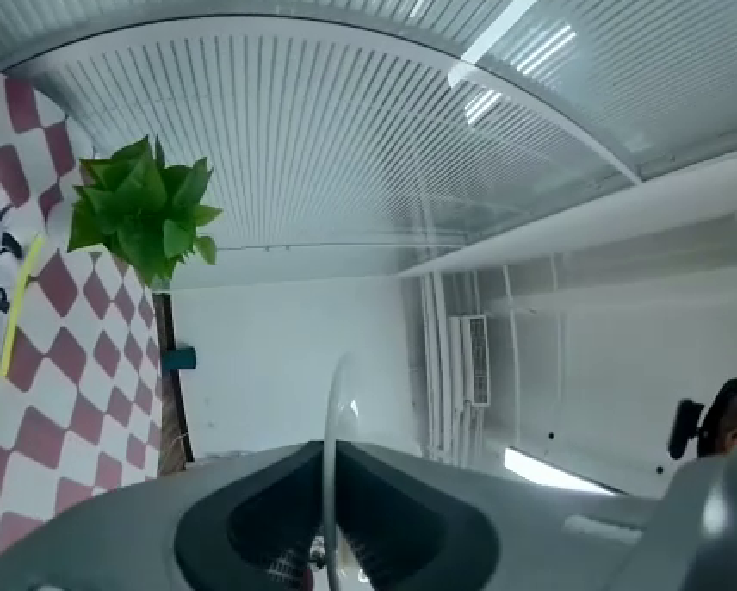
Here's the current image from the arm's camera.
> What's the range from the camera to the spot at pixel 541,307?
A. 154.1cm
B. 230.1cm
B
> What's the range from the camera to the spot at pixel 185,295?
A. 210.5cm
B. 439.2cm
A
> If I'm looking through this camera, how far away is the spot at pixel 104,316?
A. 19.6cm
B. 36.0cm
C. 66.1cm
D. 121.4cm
B
